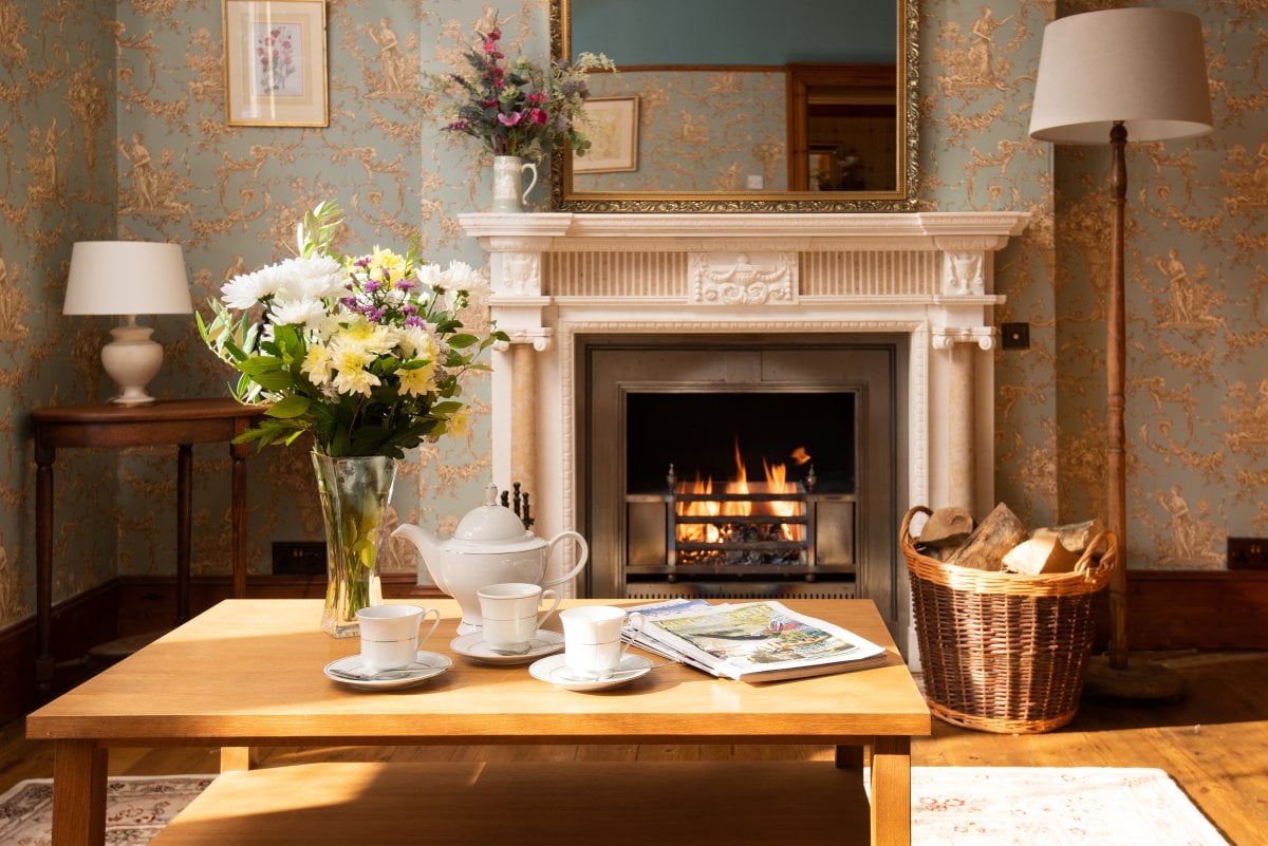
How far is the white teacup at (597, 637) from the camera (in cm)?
151.4
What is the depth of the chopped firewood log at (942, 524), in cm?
312.9
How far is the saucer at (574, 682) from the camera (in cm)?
152.5
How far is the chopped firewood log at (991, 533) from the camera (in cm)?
302.9
